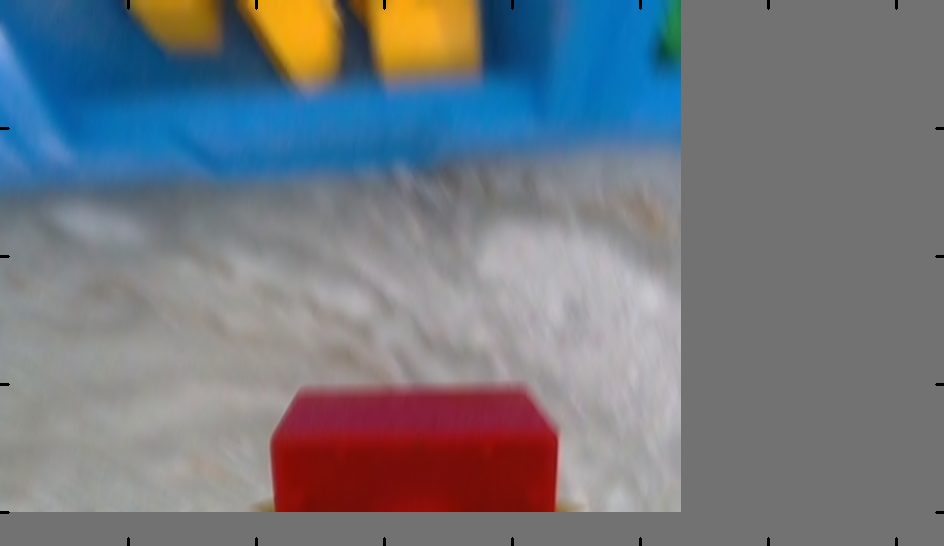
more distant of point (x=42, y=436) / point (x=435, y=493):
point (x=42, y=436)
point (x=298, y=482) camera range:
2.4 inches
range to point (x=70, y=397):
8.9 inches
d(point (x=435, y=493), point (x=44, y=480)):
8.1 inches
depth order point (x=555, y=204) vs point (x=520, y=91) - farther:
point (x=555, y=204)
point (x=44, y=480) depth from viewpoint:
8.8 inches
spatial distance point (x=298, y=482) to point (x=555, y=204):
7.4 inches
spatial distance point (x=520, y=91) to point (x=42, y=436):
7.6 inches
